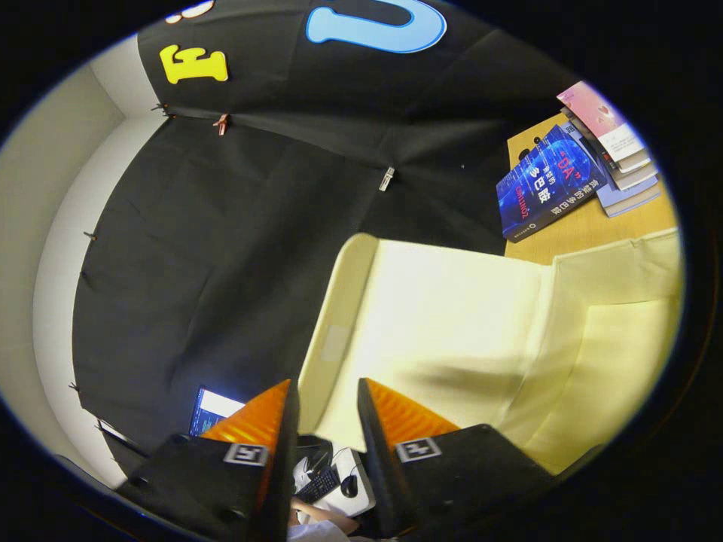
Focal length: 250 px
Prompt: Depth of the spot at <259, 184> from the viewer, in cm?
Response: 81.0

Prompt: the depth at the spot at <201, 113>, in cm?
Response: 79.2

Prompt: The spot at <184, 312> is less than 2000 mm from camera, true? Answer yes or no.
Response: yes

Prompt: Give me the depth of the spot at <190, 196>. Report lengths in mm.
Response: 765

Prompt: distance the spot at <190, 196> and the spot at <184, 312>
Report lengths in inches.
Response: 20.5

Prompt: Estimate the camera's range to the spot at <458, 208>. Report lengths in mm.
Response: 832

